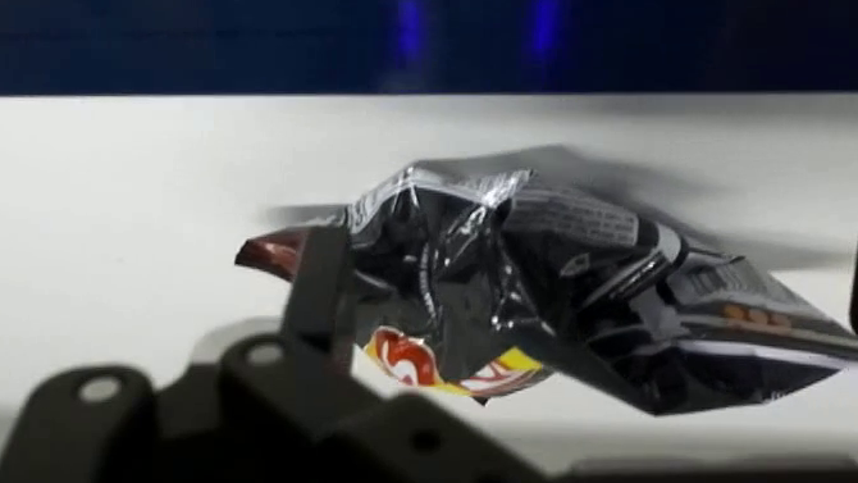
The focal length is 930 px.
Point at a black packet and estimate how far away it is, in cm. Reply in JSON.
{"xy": [524, 278], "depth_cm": 22.4}
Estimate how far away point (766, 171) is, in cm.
25.6
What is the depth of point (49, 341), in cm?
38.9
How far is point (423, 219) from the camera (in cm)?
25.1
